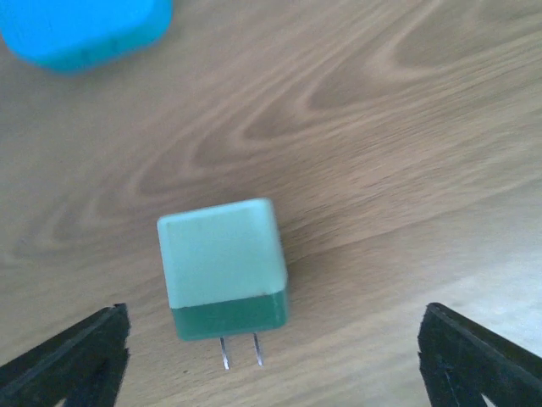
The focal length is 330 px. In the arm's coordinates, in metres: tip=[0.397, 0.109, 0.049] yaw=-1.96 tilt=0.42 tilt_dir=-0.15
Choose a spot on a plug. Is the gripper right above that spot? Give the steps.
Plug: pixel (223, 258)
Where the gripper would land: (277, 308)
Error right in the image ≈ -0.018 m
Error up in the image ≈ 0.017 m
Image right, in the arm's axes = (cos(yaw), sin(yaw)) = (cos(-1.96), sin(-1.96)) = (-0.379, -0.925)
Image up, in the arm's axes = (-sin(yaw), cos(yaw)) = (0.925, -0.379)
Move = error right · image right + error up · image up = -0.018 · (-0.379, -0.925) + 0.017 · (0.925, -0.379) = (0.023, 0.010) m
Goal = tip + move = (0.397, 0.109) + (0.023, 0.010) = (0.420, 0.119) m
Length of the move = √(0.023² + 0.010²) = 0.025 m
Lined up (within 0.02 m)? 0.025 ≥ 0.02, so no
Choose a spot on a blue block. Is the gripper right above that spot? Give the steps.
Blue block: pixel (61, 36)
Where the gripper would land: (277, 308)
Error right in the image ≈ -0.081 m
Error up in the image ≈ 0.099 m
Image right, in the arm's axes = (cos(yaw), sin(yaw)) = (cos(-1.96), sin(-1.96)) = (-0.379, -0.925)
Image up, in the arm's axes = (-sin(yaw), cos(yaw)) = (0.925, -0.379)
Move = error right · image right + error up · image up = -0.081 · (-0.379, -0.925) + 0.099 · (0.925, -0.379) = (0.122, 0.037) m
Goal = tip + move = (0.397, 0.109) + (0.122, 0.037) = (0.519, 0.146) m
Length of the move = √(0.122² + 0.037²) = 0.127 m
Lined up (within 0.02 m)? 0.127 ≥ 0.02, so no
